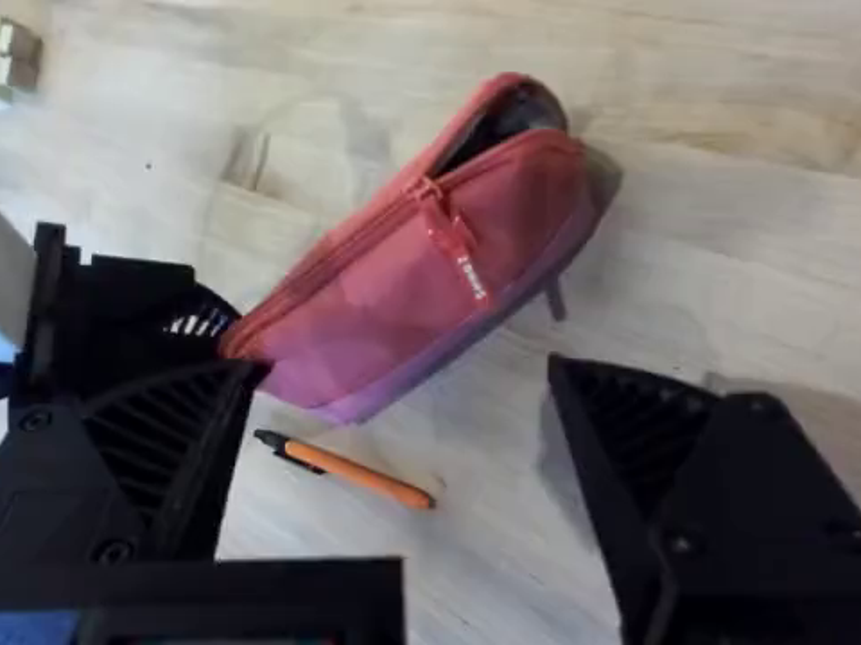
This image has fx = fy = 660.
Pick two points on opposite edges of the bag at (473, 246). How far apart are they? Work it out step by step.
Physical size ≈ 20.6 cm
Edge pixels: (303, 407), (584, 143)
Size in the image = √((584 − 303)² + (407 − 143)²) = 386 px
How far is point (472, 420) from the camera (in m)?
0.37
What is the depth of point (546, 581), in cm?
33.5
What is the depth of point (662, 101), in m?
0.33
